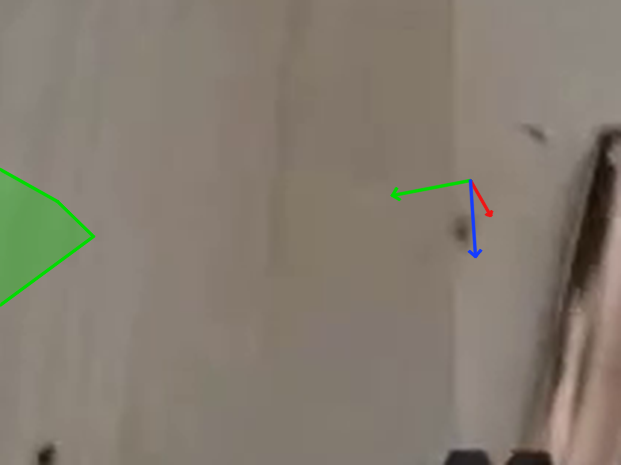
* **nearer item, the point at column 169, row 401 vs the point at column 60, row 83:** point at column 169, row 401
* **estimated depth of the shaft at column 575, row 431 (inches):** 5.1
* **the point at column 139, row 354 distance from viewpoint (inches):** 5.4
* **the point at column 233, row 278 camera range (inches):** 5.6
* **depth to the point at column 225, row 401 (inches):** 5.3
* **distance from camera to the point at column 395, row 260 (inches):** 5.6
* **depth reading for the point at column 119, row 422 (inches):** 5.2
